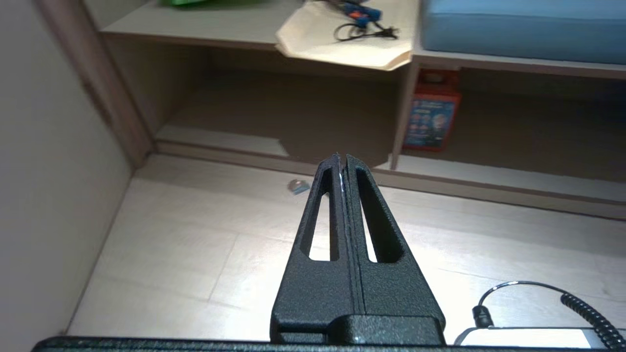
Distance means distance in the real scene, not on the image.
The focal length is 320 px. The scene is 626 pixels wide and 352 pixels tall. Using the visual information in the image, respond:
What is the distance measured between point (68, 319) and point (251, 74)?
3.296 ft

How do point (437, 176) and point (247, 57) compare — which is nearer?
point (437, 176)

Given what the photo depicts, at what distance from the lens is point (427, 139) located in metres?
0.966

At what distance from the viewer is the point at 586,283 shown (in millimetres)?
771

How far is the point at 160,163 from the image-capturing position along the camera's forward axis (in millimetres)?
1095

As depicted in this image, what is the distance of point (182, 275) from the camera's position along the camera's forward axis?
81.3cm

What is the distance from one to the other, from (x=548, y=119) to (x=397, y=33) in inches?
27.51

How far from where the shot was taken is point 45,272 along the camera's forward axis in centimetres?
69.4

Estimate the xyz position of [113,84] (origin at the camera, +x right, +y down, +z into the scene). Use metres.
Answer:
(-0.571, -0.268, 0.904)

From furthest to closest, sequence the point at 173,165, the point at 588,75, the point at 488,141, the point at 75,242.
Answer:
the point at 173,165, the point at 488,141, the point at 75,242, the point at 588,75

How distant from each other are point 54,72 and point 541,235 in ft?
4.277

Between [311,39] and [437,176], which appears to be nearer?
[311,39]

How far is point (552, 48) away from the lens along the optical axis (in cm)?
64.2

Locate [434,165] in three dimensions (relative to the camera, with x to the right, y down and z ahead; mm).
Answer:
(361, -37, 952)

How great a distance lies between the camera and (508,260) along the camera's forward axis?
2.679 feet

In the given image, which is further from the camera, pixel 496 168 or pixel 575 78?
pixel 575 78

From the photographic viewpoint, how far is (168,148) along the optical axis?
109.4 cm

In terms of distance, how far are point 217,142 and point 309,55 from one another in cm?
50.9

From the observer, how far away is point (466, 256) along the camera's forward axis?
2.717ft

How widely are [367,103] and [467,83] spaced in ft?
1.311

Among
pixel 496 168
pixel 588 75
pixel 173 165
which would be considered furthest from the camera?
pixel 173 165

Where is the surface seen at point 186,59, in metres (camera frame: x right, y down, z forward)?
(-0.477, -0.445, 1.193)

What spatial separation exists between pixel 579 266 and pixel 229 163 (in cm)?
103.5
